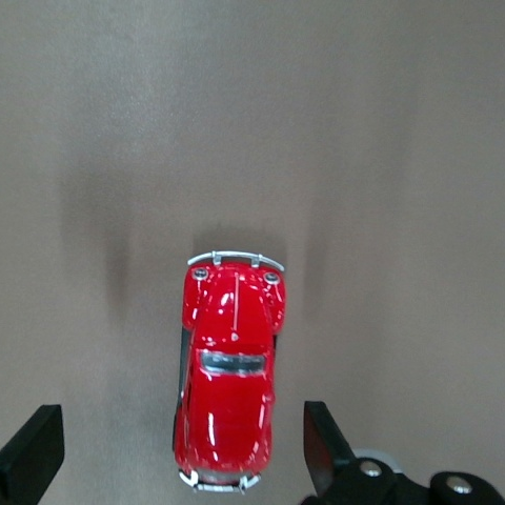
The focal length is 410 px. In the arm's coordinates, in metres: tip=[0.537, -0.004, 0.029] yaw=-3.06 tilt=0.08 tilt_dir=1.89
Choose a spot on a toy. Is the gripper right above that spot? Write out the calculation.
Toy: pixel (235, 289)
Where the gripper would land: (186, 408)
Error right in the picture ~ 0.021 m
Error up in the picture ~ 0.047 m
Picture right, in the arm's axes = (cos(yaw), sin(yaw)) = (cos(-3.06), sin(-3.06)) = (-0.997, -0.082)
Picture up, in the arm's axes = (-sin(yaw), cos(yaw)) = (0.082, -0.997)
Move = error right * picture right + error up * picture up = 0.021 * (-0.997, -0.082) + 0.047 * (0.082, -0.997) = (-0.017, -0.049) m
New position = tip + move = (0.537, -0.004) + (-0.017, -0.049) = (0.520, -0.053) m
Distance to move = sqrt((-0.017)**2 + (-0.049)**2) = 0.052 m
Lined up (within 0.02 m)? 0.052 >= 0.02, so no
